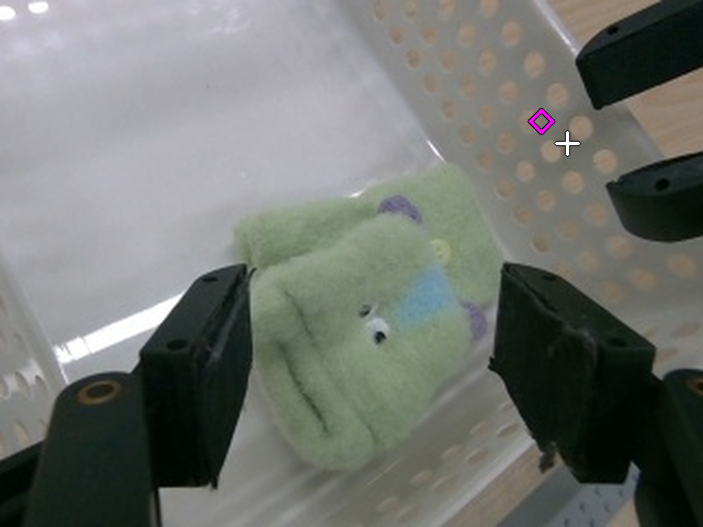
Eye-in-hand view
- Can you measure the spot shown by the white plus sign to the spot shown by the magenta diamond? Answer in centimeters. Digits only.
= 1.4
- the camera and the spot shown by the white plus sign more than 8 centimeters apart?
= yes
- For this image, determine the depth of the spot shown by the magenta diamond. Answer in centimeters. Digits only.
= 19.1
